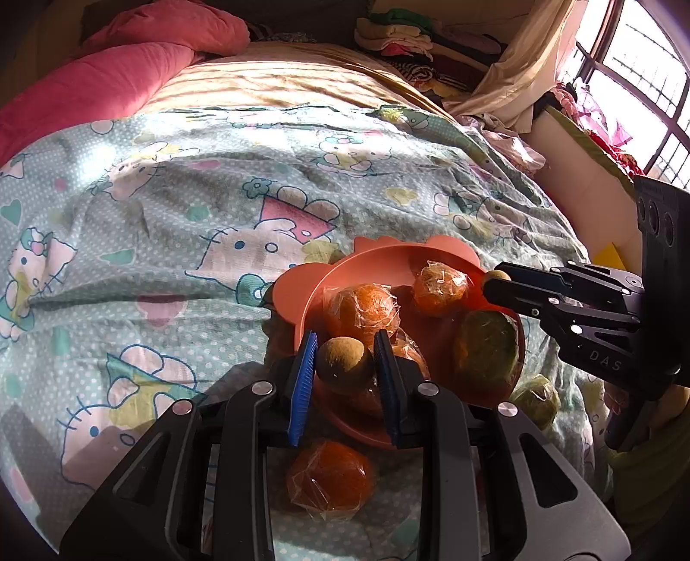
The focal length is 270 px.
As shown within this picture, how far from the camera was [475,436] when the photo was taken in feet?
0.200

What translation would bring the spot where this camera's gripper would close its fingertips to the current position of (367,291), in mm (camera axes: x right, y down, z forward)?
(12, -27, 10)

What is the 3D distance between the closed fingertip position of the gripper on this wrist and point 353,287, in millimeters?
33

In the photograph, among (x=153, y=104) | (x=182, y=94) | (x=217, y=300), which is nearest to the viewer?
(x=217, y=300)

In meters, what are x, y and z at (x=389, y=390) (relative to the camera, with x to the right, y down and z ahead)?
(0.015, 0.037, 0.081)

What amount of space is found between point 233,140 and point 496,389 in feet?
1.080

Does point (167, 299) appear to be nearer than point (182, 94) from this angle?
Yes

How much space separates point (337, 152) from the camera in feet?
0.946

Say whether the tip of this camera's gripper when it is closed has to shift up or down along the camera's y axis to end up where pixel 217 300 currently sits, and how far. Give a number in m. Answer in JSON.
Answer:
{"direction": "up", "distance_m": 0.020}

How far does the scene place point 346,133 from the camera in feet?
1.072

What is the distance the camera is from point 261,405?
70mm

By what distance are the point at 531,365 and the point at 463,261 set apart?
0.362ft

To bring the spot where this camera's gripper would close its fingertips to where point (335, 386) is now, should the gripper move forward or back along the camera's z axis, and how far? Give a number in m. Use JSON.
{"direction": "back", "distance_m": 0.023}

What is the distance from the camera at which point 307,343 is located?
10.8 cm

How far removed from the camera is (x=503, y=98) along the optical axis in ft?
3.270

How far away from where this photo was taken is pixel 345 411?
119 mm

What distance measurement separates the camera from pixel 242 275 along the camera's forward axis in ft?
0.492

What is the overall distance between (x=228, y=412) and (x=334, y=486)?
0.058 meters

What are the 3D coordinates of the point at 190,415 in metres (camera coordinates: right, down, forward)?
(-0.045, 0.041, 0.061)

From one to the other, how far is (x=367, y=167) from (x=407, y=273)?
14.7 centimetres

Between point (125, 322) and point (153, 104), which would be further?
point (153, 104)

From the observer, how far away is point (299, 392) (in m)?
0.081

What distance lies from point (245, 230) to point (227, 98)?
357 mm

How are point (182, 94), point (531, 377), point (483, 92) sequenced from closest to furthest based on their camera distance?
point (531, 377) < point (182, 94) < point (483, 92)

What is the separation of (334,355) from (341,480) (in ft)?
0.182

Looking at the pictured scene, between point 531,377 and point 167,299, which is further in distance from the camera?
point 531,377

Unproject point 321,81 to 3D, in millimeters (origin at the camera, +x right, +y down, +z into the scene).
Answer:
(-54, -459, 504)
